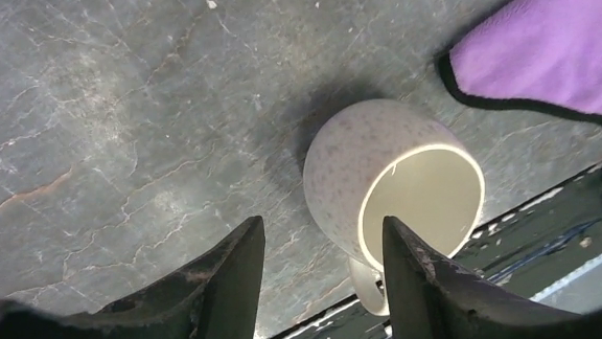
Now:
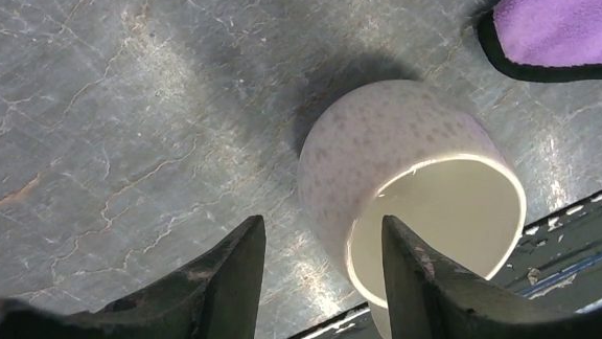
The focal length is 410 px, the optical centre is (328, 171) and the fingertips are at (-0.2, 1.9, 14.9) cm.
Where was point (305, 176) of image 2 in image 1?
[318, 169]
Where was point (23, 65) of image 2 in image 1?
[79, 70]
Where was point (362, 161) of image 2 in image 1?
[371, 150]
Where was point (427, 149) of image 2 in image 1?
[419, 141]
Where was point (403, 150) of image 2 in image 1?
[402, 141]
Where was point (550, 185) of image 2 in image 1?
[489, 196]
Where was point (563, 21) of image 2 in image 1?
[497, 64]
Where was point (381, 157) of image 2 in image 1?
[386, 146]
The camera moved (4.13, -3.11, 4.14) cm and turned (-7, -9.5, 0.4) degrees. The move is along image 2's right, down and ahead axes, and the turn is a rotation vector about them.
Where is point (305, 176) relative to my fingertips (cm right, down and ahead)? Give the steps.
Same point in image 1: (318, 169)
Lens distortion: small
With the camera's turn undone = (318, 169) rotated by (7, 9.5, -0.4) degrees = (386, 118)
Shift in x = 386 - 305 = 81 px
Pixels from centre = 386 - 328 = 58 px
Depth = (focal length × move right - pixels from centre × move ahead) / shift = (410 × 4.13 - 58 × 4.14) / 81 = (1693.3 - 240.12) / 81 = 1453.18 / 81 = 17.9 cm
Right of the camera = (x - centre x) × depth / focal length = (305 - 328) × 17.9 / 410 = -1.0 cm
Down from the camera = (y - centre y) × depth / focal length = (176 - 171) × 17.9 / 410 = 0.2 cm
From the fingertips = (right, down, depth) - fingertips = (-1.0, 0.2, 17.9) - (-0.2, 1.9, 14.9) = (-0.8, -1.7, 3.0) cm
Between the fingers? no
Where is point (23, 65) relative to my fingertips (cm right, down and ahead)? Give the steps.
Same point in image 1: (79, 70)
Lens distortion: small
With the camera's turn undone = (79, 70) rotated by (7, 9.5, -0.4) degrees = (156, 27)
Shift in x = 156 - 23 = 133 px
Pixels from centre = 156 - 328 = -172 px
Depth = (focal length × move right - pixels from centre × move ahead) / shift = (410 × 4.13 - (-172) × 4.14) / 133 = (1693.3 - (-712.08)) / 133 = 2405.38 / 133 = 18.1 cm
Right of the camera ≈ -13.7 cm
Down from the camera ≈ -4.7 cm
From the fingertips = (right, down, depth) - fingertips = (-13.7, -4.7, 18.1) - (-0.2, 1.9, 14.9) = (-13.5, -6.6, 3.2) cm
Between the fingers? no
